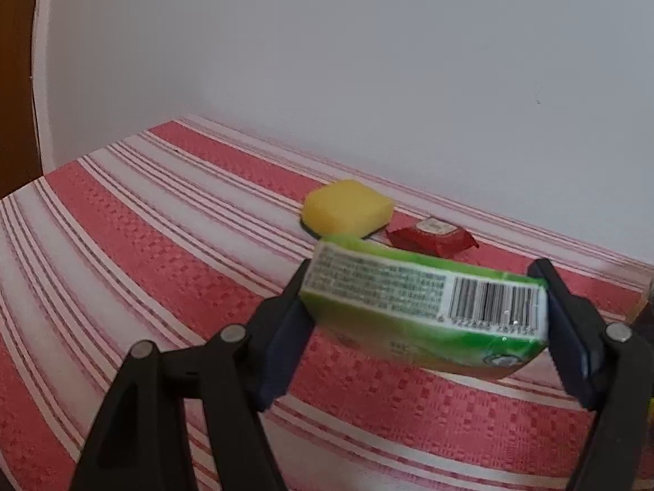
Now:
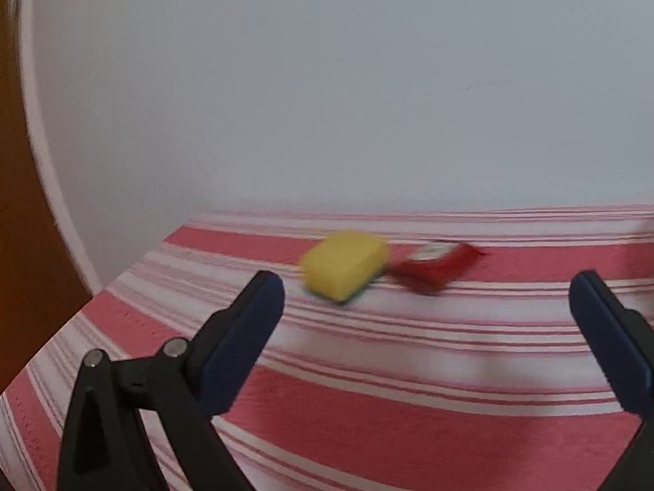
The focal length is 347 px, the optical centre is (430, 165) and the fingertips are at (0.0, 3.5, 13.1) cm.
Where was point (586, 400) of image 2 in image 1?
[547, 394]
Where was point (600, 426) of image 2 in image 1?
[559, 420]
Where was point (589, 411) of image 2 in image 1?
[550, 403]
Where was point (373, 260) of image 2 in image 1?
[376, 219]
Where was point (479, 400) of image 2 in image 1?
[459, 372]
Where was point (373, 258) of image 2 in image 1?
[377, 218]
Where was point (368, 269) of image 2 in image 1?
[369, 226]
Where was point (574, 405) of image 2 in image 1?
[539, 395]
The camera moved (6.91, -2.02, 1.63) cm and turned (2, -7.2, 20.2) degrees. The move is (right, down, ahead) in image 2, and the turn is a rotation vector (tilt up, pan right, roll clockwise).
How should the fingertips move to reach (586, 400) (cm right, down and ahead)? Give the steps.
Same point in image 1: (547, 394)
Lens distortion: too large to triangulate
Estimated depth: about 17.8 cm
Right of the camera: about 10.6 cm
Down from the camera: about 16.0 cm
From the fingertips = (right, down, depth) - fingertips = (10.6, 16.0, 17.8) - (0.0, 3.5, 13.1) = (10.6, 12.5, 4.7) cm
Is that point where the fingertips would close? no
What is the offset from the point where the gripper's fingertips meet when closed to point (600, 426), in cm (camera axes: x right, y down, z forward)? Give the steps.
Same point in image 1: (559, 420)
Lens distortion: too large to triangulate
Estimated depth: about 15.6 cm
Right of the camera: about 11.0 cm
Down from the camera: about 16.9 cm
From the fingertips = (right, down, depth) - fingertips = (11.0, 16.9, 15.6) - (0.0, 3.5, 13.1) = (11.0, 13.4, 2.5) cm
Is that point where the fingertips would close? no
